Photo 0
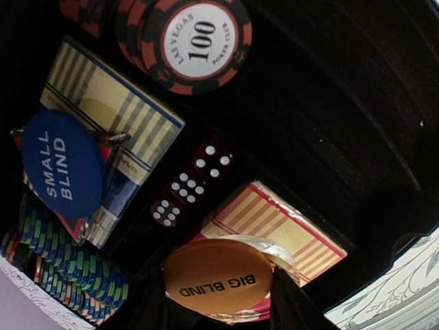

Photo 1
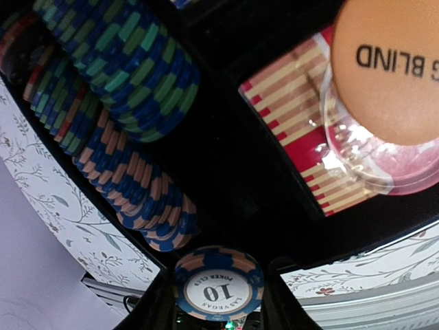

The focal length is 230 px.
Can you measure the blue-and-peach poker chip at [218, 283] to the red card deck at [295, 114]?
6.9 centimetres.
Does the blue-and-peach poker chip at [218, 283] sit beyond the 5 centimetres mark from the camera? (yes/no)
Yes.
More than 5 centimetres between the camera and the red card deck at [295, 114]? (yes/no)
Yes.
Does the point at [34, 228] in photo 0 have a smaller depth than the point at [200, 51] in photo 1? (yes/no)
No.
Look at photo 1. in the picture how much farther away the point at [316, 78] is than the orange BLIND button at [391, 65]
2.1 centimetres.
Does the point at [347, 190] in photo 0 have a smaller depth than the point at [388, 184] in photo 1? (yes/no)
No.
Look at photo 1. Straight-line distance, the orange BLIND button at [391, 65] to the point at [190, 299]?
10.5 centimetres.
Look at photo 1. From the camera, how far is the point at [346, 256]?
8.2 centimetres.
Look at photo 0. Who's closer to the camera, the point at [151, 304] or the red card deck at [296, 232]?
The point at [151, 304].
